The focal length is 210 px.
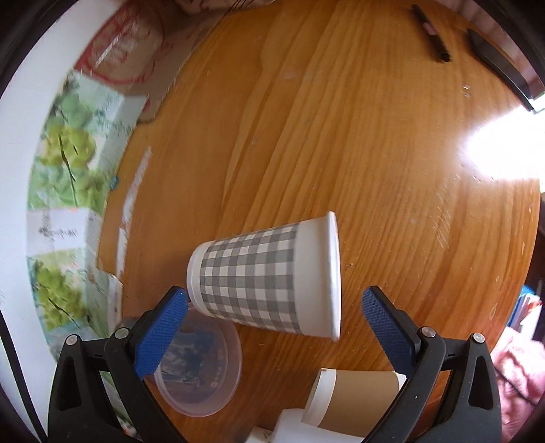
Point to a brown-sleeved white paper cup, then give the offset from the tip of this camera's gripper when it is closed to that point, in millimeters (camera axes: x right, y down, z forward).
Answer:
[354,399], offset (57, 84, -30)

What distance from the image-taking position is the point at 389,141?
0.432 ft

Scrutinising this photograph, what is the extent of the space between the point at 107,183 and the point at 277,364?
0.272 m

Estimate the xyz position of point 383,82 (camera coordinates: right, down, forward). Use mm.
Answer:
(94, -124, 128)

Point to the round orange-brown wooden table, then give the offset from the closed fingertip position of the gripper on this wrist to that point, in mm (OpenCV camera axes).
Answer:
(375,153), offset (76, -90, 4)

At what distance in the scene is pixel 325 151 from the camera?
0.143 m

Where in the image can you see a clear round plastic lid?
(200, 371)

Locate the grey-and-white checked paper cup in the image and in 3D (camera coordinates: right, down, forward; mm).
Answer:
(265, 278), at (-3, 23, 93)

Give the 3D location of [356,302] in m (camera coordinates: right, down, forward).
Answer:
(0.063, 0.057, 0.143)

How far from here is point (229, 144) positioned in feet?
0.517

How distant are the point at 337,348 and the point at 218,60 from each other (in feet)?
0.952

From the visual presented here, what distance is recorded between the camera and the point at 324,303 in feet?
0.259

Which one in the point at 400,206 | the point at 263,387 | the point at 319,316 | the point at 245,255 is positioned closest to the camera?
the point at 319,316

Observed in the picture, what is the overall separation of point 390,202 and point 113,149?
0.293 m

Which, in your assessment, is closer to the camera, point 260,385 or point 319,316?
point 319,316

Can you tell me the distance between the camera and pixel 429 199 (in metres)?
0.127

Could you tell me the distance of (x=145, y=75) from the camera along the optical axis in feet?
0.568

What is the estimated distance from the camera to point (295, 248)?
0.092m

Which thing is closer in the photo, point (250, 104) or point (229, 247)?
point (229, 247)

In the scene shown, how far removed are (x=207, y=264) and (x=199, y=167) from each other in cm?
9.2

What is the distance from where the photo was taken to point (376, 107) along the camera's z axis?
0.132m
